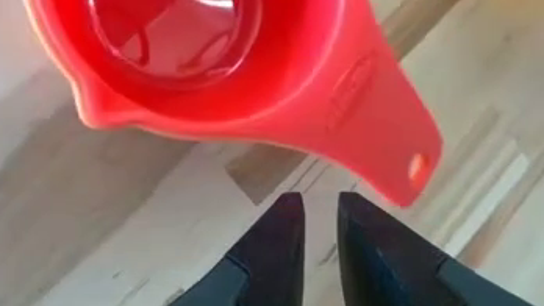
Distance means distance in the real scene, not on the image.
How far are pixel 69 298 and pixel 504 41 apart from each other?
0.693 feet

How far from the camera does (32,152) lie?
6.39 inches

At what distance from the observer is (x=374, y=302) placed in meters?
0.080

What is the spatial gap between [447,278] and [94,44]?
12.1cm

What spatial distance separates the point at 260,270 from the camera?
7.1cm

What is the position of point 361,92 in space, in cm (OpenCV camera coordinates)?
(2.5, -1.7, 14.2)

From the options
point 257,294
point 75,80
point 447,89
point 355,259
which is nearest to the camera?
point 257,294

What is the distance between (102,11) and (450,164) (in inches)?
6.25

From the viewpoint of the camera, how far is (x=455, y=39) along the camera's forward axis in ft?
0.724

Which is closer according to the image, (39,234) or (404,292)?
(404,292)

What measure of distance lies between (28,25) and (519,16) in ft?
0.686

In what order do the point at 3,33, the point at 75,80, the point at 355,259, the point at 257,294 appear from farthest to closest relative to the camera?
the point at 3,33
the point at 75,80
the point at 355,259
the point at 257,294

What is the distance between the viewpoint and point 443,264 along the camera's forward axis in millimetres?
73

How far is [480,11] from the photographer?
0.737 ft

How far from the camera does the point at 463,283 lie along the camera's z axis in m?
0.068

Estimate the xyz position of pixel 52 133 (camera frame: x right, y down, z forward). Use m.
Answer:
(-0.071, -0.006, 0.164)

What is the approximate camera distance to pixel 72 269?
171mm

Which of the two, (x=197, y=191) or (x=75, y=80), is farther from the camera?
(x=197, y=191)

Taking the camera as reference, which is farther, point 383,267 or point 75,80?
point 75,80

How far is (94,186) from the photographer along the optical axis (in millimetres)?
171

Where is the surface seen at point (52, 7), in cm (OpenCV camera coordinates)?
(-4.8, -3.2, 11.1)

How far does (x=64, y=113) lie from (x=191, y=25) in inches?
1.98

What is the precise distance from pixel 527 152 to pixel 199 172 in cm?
16.2
